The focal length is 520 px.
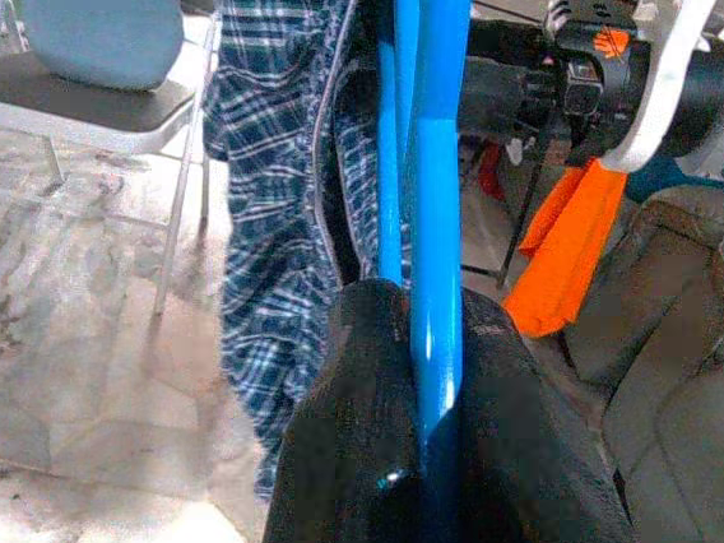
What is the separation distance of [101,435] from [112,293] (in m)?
0.35

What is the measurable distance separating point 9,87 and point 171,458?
0.70 metres

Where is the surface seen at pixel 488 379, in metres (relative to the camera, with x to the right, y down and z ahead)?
(0.016, 0.014, 0.065)

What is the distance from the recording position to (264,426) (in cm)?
27.9

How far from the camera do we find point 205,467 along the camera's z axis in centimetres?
89.3

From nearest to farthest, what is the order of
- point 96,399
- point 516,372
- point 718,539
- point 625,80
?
point 516,372 < point 625,80 < point 718,539 < point 96,399

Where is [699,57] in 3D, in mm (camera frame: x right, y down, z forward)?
(129, -82, 193)

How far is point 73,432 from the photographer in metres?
0.88

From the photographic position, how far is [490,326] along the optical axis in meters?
0.07

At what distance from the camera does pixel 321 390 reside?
65 millimetres

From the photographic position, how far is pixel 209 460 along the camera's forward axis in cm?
90.3

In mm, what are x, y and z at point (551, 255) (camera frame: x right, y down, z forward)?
(369, -31, 993)

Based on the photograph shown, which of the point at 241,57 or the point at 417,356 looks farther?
the point at 241,57

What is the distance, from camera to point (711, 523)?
79.7 centimetres

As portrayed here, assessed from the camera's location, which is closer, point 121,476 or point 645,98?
point 645,98

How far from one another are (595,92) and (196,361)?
98.6 centimetres

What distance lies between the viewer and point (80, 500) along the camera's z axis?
80.7 centimetres

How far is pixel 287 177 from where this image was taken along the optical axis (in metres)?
0.23

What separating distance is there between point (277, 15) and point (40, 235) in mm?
1238

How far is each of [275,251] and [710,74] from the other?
196 millimetres

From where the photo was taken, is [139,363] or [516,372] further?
[139,363]

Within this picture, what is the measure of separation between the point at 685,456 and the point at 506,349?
102.3 cm

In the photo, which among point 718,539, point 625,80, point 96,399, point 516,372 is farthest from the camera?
point 96,399
